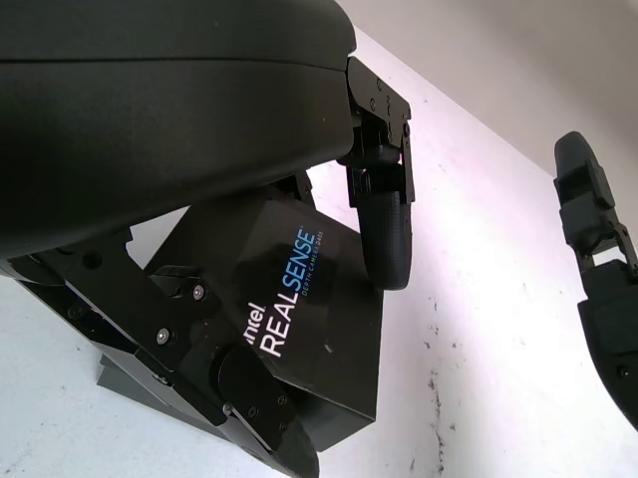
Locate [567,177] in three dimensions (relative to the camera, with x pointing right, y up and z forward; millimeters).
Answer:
(119, 28, 186)

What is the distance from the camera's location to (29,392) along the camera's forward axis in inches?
5.98

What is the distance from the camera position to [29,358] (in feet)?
0.520

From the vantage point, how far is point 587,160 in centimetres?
18.1

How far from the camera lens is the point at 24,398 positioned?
0.492 ft

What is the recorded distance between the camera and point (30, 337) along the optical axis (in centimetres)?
16.3

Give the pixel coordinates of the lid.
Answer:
[299, 320]

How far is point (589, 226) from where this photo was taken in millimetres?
166

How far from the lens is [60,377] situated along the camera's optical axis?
16.0cm

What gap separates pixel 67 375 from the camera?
0.531ft
